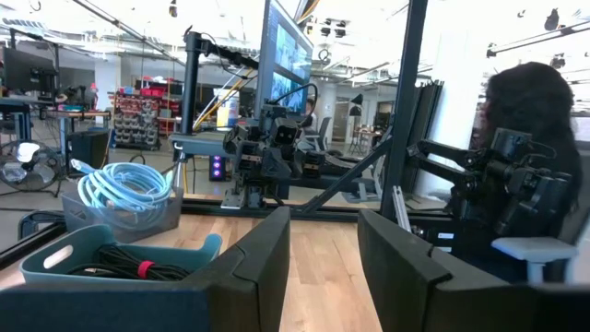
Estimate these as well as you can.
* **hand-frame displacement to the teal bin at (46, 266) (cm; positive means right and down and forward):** -31, 17, 19
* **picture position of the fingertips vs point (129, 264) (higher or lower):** higher
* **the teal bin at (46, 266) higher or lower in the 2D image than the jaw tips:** lower
